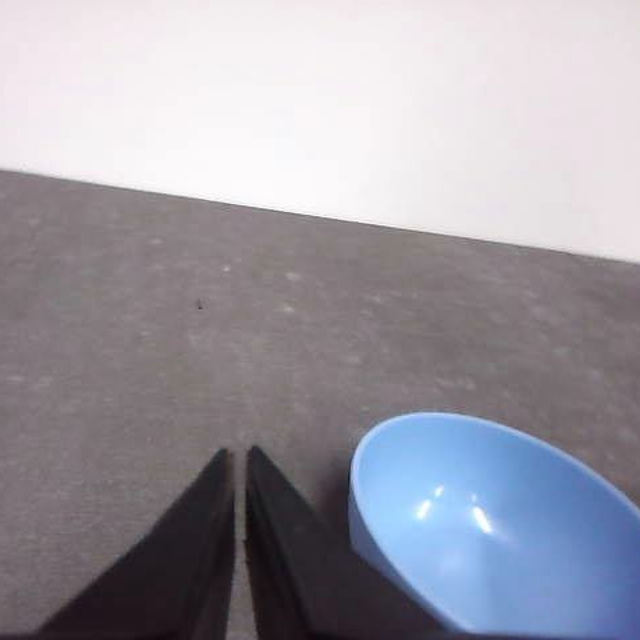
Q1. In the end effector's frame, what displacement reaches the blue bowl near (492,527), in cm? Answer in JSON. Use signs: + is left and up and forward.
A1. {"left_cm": -12.8, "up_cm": -13.8, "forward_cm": 15.1}

